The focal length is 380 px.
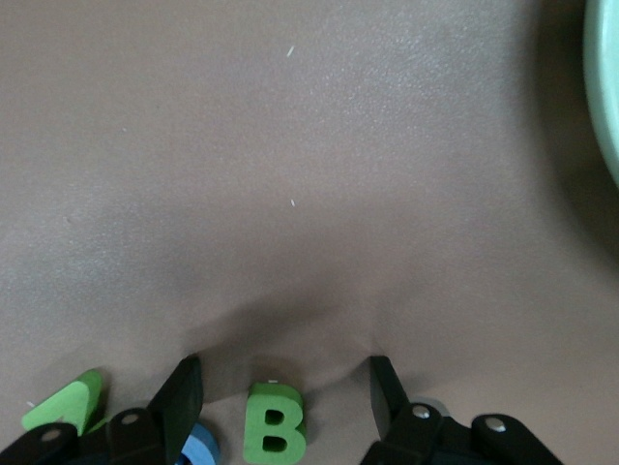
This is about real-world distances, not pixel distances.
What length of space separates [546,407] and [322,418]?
9.2cm

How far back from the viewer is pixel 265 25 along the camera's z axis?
0.129 meters

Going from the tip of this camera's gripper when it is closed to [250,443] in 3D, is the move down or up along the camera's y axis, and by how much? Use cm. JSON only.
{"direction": "down", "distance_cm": 2.3}

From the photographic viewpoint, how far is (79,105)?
13.4cm

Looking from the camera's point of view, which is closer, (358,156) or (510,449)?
(510,449)

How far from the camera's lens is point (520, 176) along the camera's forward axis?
135mm

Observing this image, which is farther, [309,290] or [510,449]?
[309,290]

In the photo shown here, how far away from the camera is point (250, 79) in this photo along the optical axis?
132mm

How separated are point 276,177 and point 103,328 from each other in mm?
91

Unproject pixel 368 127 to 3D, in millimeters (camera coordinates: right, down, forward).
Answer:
(20, -38, 134)

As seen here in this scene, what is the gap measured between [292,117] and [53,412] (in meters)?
0.145

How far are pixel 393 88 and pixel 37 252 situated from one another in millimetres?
147

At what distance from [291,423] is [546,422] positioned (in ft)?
0.343

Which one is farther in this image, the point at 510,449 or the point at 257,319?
the point at 257,319

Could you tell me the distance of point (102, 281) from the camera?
0.473 ft

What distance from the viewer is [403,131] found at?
134mm

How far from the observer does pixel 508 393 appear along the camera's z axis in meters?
0.150

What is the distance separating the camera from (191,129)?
0.135 metres

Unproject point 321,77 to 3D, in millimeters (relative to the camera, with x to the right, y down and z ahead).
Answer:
(3, -55, 131)

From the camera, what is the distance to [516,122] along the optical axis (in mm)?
132

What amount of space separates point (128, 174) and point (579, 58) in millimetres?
164

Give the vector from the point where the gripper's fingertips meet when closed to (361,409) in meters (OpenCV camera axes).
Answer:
(0.031, 0.012, -0.012)

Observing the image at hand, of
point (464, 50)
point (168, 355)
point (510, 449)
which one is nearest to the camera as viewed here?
point (510, 449)

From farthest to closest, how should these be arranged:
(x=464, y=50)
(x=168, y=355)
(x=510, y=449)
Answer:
(x=168, y=355), (x=464, y=50), (x=510, y=449)

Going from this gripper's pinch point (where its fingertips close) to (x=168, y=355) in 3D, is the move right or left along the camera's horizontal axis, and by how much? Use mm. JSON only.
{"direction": "left", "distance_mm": 46}

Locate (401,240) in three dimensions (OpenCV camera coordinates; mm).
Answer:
(34, 2, 140)

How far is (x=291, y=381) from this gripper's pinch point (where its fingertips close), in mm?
14
